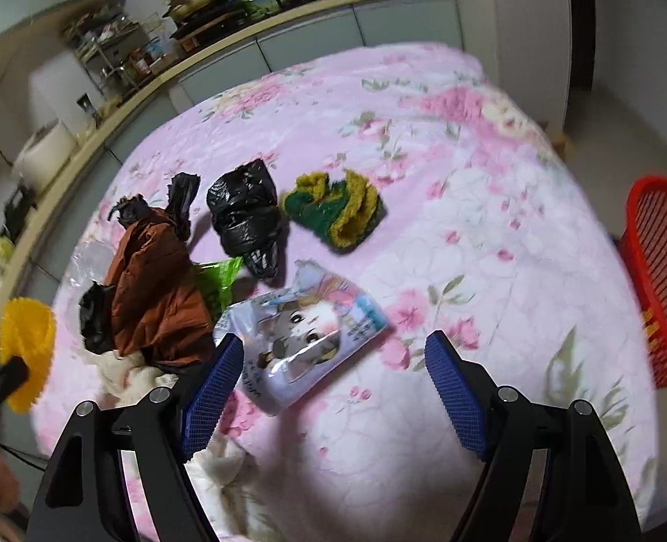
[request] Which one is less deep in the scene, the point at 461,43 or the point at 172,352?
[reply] point at 172,352
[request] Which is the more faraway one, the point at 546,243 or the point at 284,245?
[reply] point at 284,245
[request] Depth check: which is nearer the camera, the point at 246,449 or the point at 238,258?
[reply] point at 246,449
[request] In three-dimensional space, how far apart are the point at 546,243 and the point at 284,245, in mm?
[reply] 168
